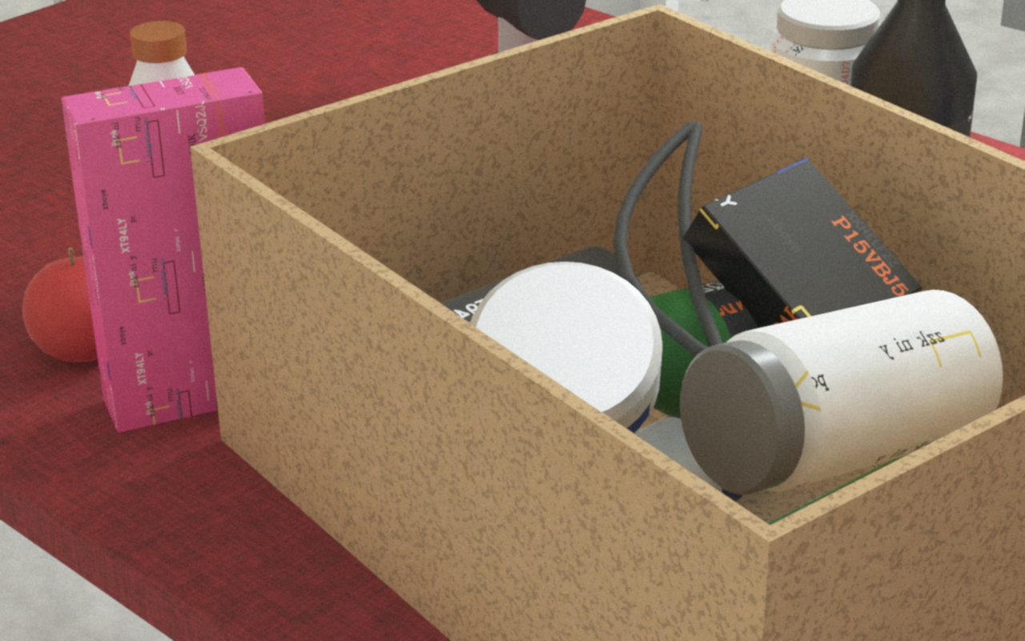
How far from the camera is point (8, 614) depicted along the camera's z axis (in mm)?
1936

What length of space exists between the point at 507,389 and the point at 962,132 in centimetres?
42.0

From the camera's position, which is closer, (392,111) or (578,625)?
(578,625)

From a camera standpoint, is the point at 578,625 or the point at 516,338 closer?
the point at 578,625

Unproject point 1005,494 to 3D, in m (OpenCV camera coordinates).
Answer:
(0.189, 0.067, 0.739)

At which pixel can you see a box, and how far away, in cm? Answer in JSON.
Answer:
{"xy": [795, 249], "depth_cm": 89.7}

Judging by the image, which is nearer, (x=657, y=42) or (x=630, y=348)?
(x=630, y=348)

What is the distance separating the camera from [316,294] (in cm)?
87.1

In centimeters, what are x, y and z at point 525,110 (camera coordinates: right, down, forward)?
(0.7, -11.4, 104.6)

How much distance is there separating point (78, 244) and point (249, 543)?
1.121 ft

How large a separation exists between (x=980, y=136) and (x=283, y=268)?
0.62 meters

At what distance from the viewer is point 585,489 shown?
739 mm

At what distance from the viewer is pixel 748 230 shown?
0.90 m

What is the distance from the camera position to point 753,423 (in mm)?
763

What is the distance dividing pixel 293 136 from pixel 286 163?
14mm

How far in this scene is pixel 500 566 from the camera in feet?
2.67

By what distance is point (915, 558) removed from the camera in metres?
0.72

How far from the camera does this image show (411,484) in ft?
2.81
